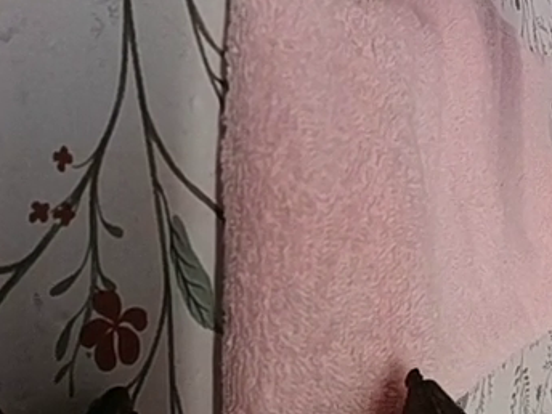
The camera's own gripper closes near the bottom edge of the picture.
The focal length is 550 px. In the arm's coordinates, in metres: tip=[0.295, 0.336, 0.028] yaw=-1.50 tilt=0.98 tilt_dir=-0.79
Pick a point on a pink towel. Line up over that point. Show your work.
Pink towel: at (406, 230)
Where the gripper would land: (191, 385)
Gap right in the image ≈ 0.051 m
Gap up in the image ≈ 0.031 m
Image right, in the arm's axes = (cos(yaw), sin(yaw)) = (cos(-1.50), sin(-1.50)) = (0.071, -0.997)
Image up, in the arm's axes = (-sin(yaw), cos(yaw)) = (0.997, 0.071)
Move = gap right · image right + gap up · image up = 0.051 · (0.071, -0.997) + 0.031 · (0.997, 0.071) = (0.035, -0.049) m
Goal = tip + move = (0.295, 0.336) + (0.035, -0.049) = (0.330, 0.287) m
Distance to move = √(0.035² + (-0.049)²) = 0.060 m
Already lined up (within 0.02 m)? 0.060 ≥ 0.02, so no
